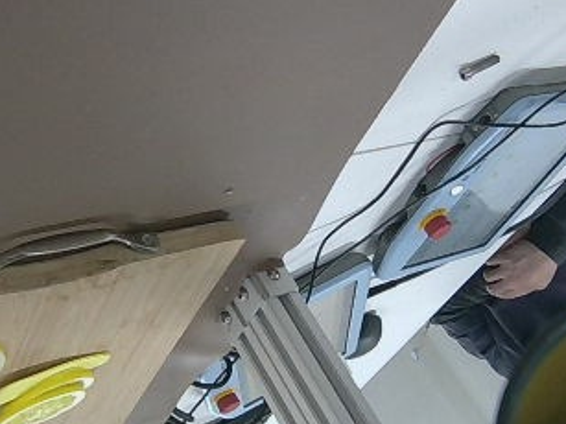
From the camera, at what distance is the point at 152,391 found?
0.685 m

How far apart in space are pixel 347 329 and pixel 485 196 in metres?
0.264

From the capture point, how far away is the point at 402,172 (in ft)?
2.900

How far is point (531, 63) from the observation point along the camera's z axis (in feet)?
2.739

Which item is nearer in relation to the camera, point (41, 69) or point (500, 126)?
point (41, 69)

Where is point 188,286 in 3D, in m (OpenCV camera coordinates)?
(-0.058, 0.046, 0.525)

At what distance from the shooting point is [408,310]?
4.370ft

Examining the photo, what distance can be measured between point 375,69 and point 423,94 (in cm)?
30.9

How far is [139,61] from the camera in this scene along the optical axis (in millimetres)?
355

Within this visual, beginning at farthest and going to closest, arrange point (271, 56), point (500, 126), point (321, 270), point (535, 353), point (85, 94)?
point (321, 270)
point (500, 126)
point (271, 56)
point (85, 94)
point (535, 353)

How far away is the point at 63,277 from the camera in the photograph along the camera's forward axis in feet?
1.446

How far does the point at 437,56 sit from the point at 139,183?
1.217ft

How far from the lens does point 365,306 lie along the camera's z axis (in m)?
1.080

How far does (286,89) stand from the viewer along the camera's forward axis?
1.427 feet

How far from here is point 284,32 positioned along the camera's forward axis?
394 millimetres

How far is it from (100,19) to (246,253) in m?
0.265

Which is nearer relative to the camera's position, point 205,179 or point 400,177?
point 205,179

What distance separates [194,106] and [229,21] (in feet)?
0.169

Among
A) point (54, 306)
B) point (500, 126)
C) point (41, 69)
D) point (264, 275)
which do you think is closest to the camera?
point (41, 69)

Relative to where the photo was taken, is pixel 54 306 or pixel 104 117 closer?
pixel 104 117

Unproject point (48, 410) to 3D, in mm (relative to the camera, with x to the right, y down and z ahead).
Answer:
(-149, 126, 542)

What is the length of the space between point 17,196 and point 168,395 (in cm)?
36.7

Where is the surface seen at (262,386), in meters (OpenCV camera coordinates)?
(-0.014, 0.122, 0.598)
